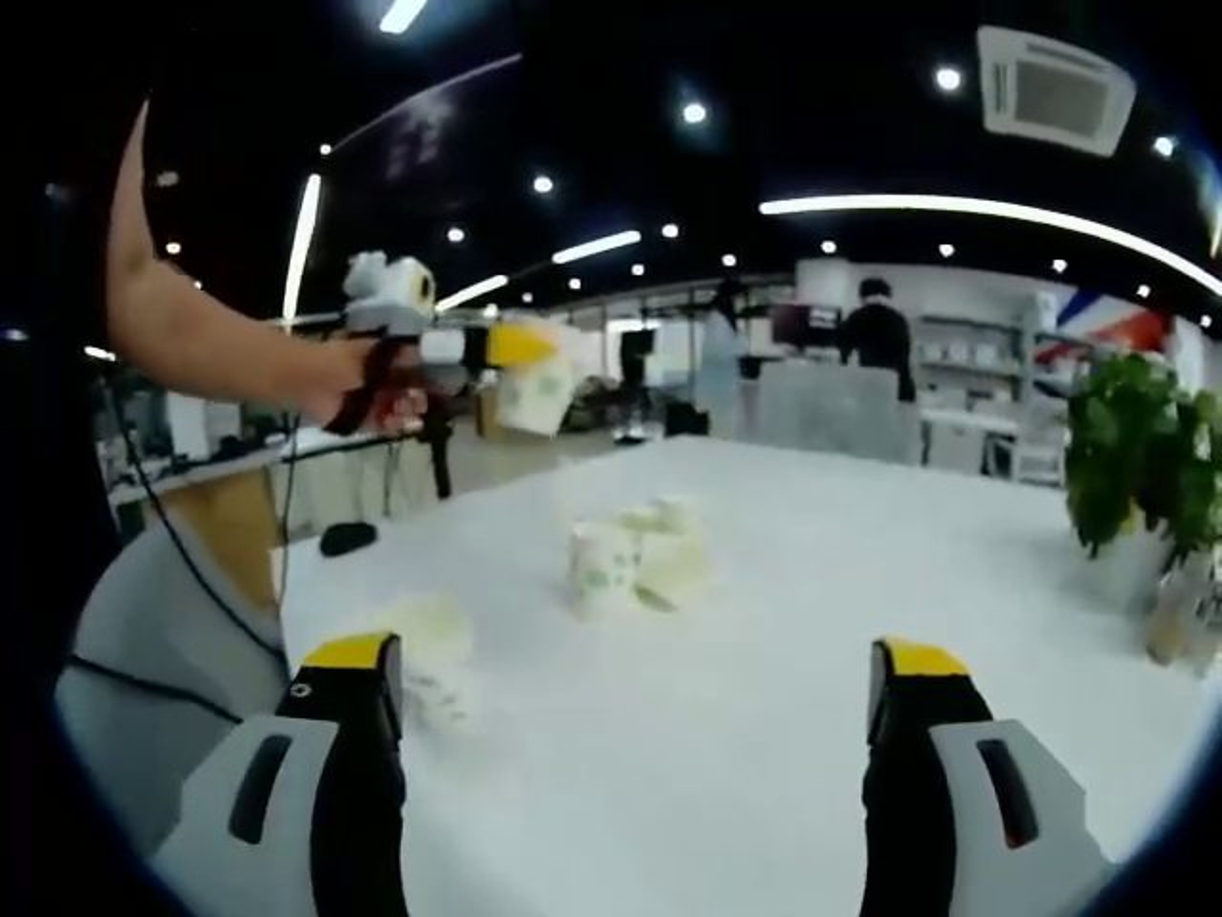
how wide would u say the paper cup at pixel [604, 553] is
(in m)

0.06 meters

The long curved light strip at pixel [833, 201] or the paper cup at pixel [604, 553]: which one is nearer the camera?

the paper cup

